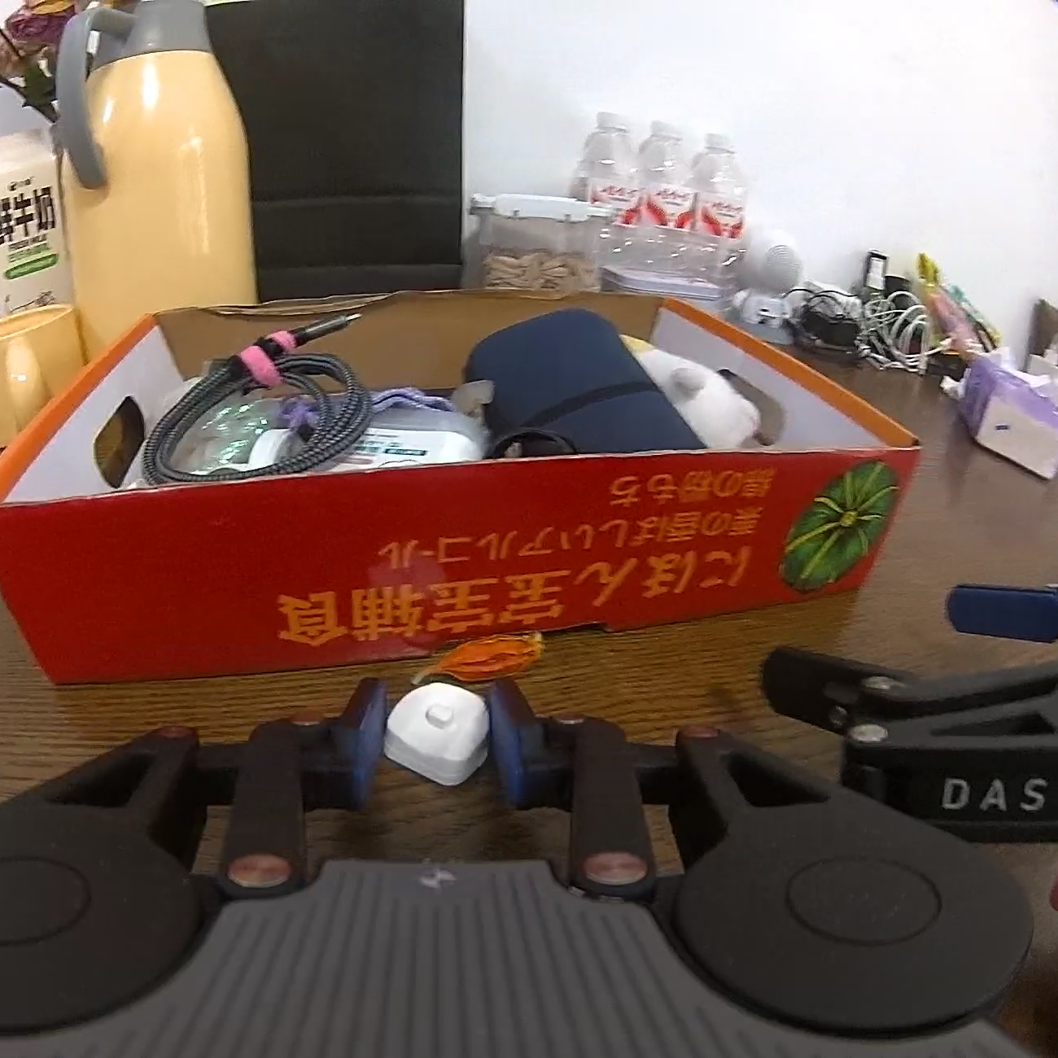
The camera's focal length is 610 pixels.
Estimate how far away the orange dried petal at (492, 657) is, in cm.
18.5
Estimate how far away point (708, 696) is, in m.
0.176
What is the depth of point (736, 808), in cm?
6.8
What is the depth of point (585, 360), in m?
0.234
